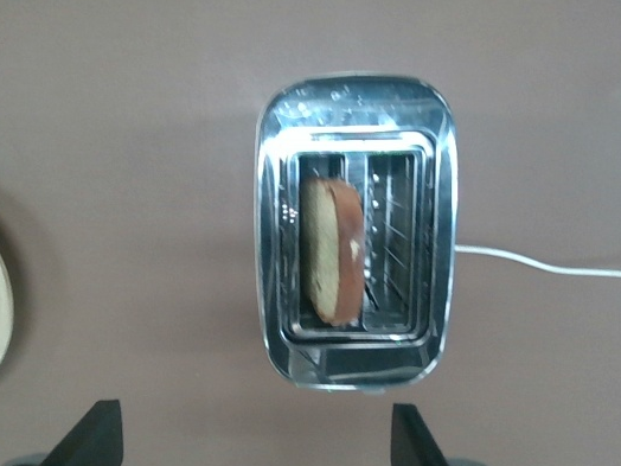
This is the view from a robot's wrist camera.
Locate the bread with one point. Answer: (333, 250)
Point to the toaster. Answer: (358, 176)
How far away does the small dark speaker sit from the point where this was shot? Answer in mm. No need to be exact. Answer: Not found.
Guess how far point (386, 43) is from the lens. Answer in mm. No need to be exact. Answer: Around 512 millimetres.
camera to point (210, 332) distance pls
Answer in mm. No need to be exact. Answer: Around 555 millimetres.
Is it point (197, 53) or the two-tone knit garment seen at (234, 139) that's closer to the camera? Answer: No two-tone knit garment visible.
